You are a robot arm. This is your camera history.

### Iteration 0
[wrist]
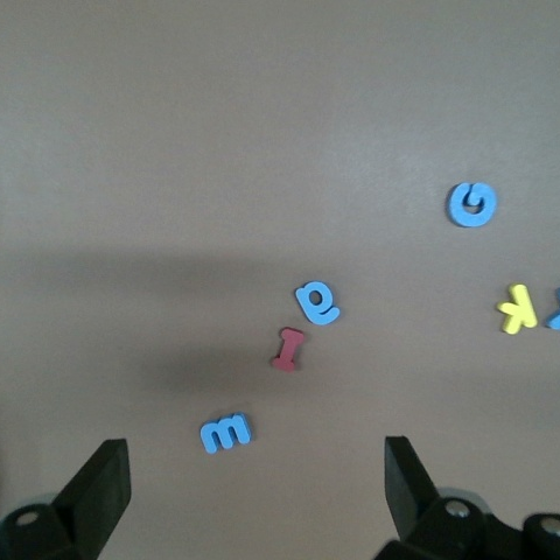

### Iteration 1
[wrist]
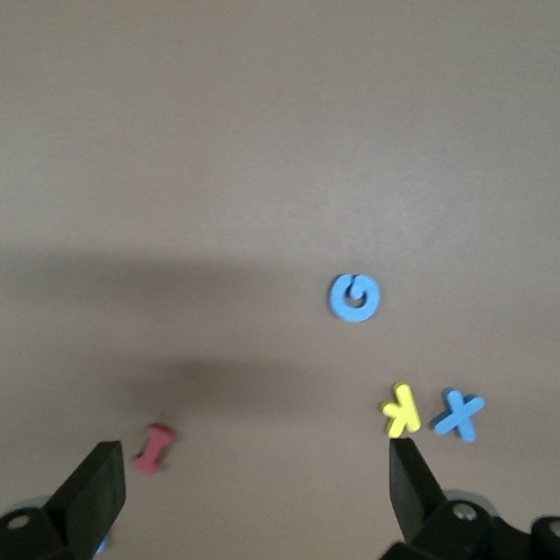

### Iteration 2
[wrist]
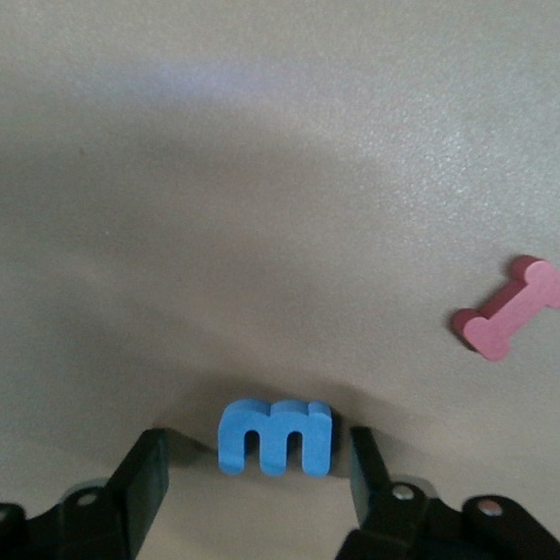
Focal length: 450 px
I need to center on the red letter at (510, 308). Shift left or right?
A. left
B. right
B
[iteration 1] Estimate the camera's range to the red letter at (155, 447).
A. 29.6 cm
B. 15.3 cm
A
